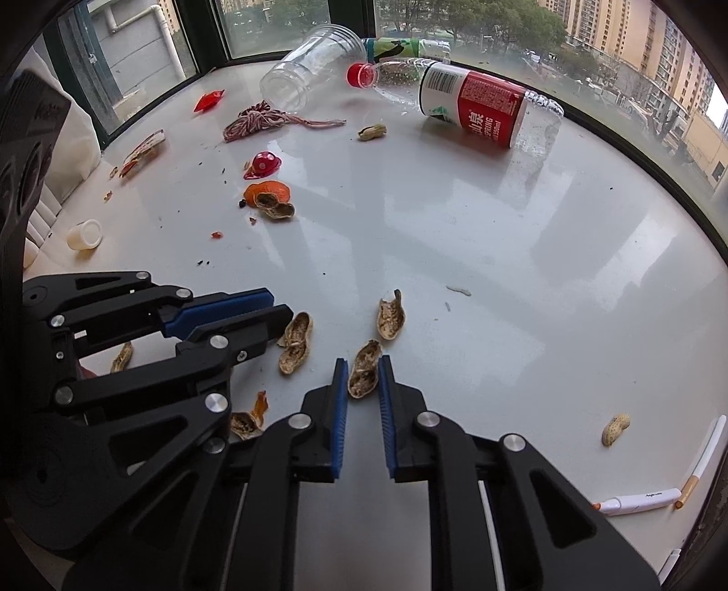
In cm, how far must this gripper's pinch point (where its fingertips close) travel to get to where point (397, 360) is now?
1.8

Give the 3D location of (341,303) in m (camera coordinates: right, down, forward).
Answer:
(-0.010, 0.001, 0.146)

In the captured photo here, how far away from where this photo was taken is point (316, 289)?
0.493 ft

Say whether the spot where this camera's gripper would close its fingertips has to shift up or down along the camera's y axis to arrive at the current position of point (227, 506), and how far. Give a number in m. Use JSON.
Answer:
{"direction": "down", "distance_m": 0.018}

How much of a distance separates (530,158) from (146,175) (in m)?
0.433

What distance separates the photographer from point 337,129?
9.02 inches

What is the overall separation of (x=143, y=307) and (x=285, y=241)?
9.8 centimetres

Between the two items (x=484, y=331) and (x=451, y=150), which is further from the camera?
(x=451, y=150)

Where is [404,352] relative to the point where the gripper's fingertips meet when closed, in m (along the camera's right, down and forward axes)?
(0.020, -0.012, 0.002)

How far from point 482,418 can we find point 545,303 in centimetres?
7.7

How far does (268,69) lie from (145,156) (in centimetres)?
32.0

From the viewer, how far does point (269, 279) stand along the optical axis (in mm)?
156

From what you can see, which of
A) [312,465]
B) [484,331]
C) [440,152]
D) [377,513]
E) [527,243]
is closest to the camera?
[312,465]

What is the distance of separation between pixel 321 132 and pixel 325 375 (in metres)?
0.221

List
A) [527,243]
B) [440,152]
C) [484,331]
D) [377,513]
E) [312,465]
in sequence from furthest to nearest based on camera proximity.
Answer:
[440,152] → [527,243] → [484,331] → [377,513] → [312,465]

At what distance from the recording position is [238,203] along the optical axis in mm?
191

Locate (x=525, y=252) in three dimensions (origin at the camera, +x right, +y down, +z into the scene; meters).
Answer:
(0.104, -0.031, 0.152)

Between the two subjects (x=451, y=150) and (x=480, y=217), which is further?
(x=451, y=150)

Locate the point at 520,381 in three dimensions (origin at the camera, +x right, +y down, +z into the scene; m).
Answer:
(0.079, 0.040, 0.118)

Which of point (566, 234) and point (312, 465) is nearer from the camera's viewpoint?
point (312, 465)

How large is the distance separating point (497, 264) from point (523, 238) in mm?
33

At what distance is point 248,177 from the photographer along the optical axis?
20.5cm

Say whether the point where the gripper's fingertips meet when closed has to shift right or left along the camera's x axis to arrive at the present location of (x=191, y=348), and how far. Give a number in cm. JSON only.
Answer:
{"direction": "left", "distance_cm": 6.2}

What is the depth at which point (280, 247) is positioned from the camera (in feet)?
0.546

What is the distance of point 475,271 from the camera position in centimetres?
14.8

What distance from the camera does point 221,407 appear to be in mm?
69

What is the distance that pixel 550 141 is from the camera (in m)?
0.164
